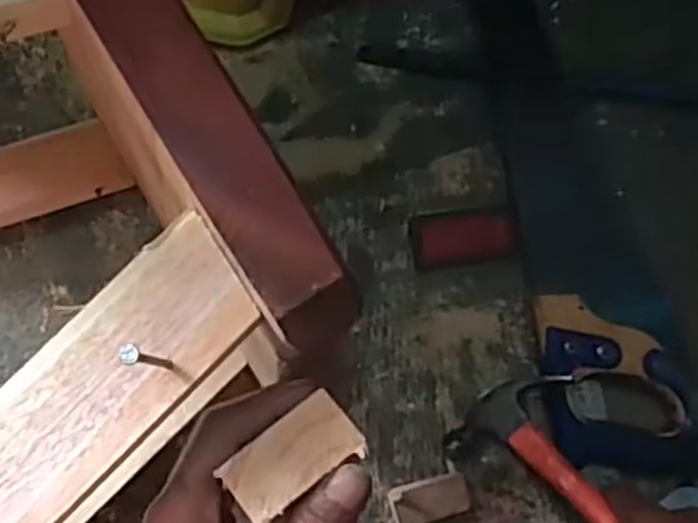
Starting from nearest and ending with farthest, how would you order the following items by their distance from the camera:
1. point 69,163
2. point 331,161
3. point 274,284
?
point 274,284
point 69,163
point 331,161

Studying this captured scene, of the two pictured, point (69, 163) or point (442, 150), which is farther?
point (442, 150)

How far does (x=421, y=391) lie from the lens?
65.9 centimetres

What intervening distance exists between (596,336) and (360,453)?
36.3 cm

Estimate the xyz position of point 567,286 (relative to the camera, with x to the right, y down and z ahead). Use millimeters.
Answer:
(173, 21, 707)

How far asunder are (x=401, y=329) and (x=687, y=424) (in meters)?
0.219

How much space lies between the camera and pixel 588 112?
0.727 m

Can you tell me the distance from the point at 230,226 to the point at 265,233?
0.014 m

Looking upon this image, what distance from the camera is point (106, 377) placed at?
32.3cm

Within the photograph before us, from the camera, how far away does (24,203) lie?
604 mm

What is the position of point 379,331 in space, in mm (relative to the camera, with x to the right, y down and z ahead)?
(21, 55, 665)

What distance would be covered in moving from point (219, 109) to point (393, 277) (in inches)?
14.13

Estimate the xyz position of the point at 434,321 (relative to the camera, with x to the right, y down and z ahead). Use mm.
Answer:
(65, 48, 675)

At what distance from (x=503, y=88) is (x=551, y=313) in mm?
195

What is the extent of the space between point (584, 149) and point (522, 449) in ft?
0.842

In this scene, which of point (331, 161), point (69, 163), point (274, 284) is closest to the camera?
point (274, 284)

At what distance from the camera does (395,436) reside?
2.124ft

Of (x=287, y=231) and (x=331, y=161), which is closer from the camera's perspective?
(x=287, y=231)

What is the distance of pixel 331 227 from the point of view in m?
0.674

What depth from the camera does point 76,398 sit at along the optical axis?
1.049 ft

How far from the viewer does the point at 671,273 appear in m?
0.712

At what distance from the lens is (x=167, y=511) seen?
342 mm
